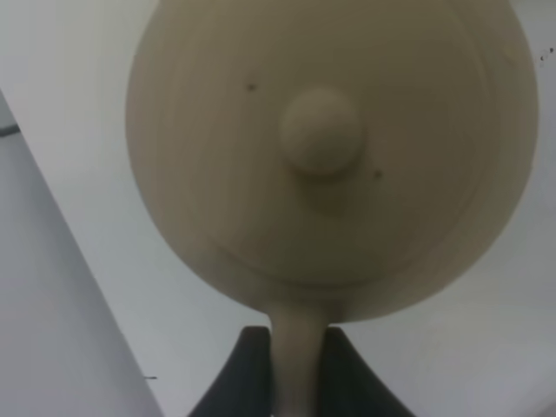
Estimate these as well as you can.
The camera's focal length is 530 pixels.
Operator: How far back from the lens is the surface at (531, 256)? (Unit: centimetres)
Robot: 19.6 cm
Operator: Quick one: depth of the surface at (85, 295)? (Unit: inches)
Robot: 11.2 in
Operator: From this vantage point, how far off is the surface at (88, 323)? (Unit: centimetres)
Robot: 28.7 cm
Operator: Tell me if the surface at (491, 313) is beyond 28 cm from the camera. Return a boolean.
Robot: false
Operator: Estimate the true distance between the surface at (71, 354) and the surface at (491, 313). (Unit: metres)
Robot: 0.211 m
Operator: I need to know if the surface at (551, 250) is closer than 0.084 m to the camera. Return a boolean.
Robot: false
